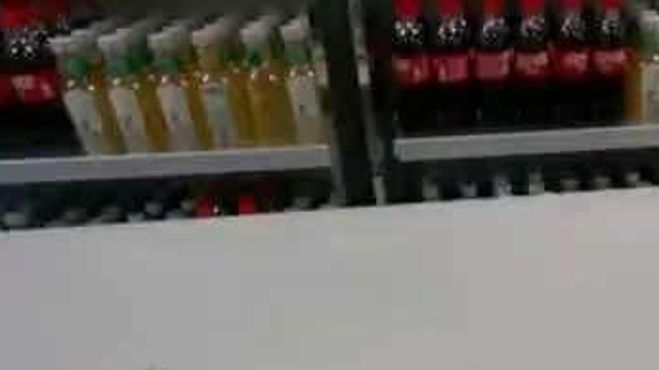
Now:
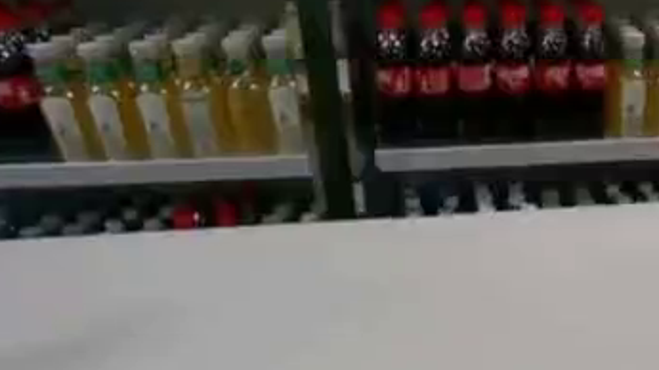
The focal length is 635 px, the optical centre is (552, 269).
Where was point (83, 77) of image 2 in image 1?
[104, 70]
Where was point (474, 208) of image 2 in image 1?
[492, 195]
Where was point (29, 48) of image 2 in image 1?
[51, 42]
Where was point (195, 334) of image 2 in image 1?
[221, 320]
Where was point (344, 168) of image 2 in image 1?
[364, 158]
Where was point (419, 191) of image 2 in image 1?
[438, 180]
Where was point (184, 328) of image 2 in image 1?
[209, 315]
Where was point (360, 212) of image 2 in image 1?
[379, 202]
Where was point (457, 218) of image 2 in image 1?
[474, 205]
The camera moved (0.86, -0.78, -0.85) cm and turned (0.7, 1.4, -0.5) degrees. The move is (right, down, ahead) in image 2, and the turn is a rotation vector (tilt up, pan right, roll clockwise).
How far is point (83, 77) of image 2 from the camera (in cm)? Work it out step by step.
Same point in image 1: (104, 70)
Lens distortion: too large to triangulate
Estimated depth ≈ 105.7 cm
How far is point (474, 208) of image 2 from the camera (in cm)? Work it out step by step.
Same point in image 1: (492, 195)
Lens distortion: small
Corrected for the turn = (492, 195) rotated by (-0.7, -1.4, 0.5) degrees = (477, 202)
Parallax in y = 202 - 208 = -6 px, too small to triangulate
Estimated depth ≈ 131.0 cm
